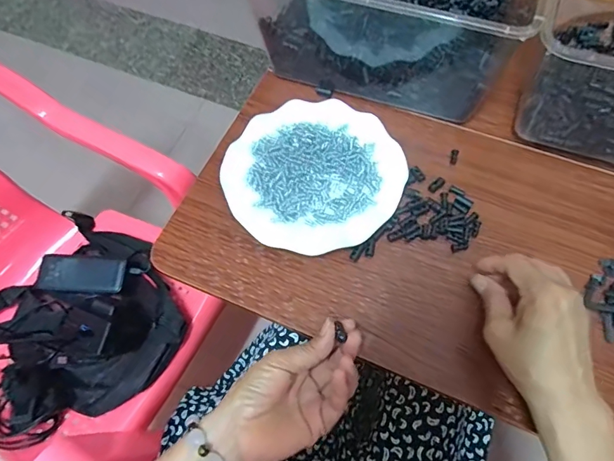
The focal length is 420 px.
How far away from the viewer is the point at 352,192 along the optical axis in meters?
0.44

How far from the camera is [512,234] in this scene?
41.8 centimetres

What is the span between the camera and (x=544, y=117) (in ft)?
1.48

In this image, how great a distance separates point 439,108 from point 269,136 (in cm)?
19.4

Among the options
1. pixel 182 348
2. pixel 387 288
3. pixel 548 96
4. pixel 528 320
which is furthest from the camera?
pixel 182 348

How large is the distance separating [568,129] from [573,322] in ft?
0.79

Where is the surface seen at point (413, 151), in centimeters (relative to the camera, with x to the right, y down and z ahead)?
(12.1, -8.9, 46.8)

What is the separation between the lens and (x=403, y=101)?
47.5cm

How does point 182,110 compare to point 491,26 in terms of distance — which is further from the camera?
point 182,110

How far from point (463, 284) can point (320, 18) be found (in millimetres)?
359

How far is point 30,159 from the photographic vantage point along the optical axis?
3.381 ft

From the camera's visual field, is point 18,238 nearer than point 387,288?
No

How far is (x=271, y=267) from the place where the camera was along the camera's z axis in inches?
16.65

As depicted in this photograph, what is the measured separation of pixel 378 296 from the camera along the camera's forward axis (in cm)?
41.2

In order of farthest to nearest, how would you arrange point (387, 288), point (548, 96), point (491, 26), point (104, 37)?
1. point (104, 37)
2. point (548, 96)
3. point (387, 288)
4. point (491, 26)

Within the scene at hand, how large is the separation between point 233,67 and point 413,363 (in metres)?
1.10

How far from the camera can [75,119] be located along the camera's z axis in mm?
580

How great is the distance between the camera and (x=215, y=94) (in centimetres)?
121.8

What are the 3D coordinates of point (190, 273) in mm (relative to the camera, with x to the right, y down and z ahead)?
(-117, 44, 427)

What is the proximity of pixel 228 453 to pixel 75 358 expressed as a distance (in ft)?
1.24

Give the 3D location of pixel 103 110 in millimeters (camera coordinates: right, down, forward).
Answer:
(-522, -309, 1094)

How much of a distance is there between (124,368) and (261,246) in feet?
1.02

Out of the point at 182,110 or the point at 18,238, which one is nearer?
the point at 18,238
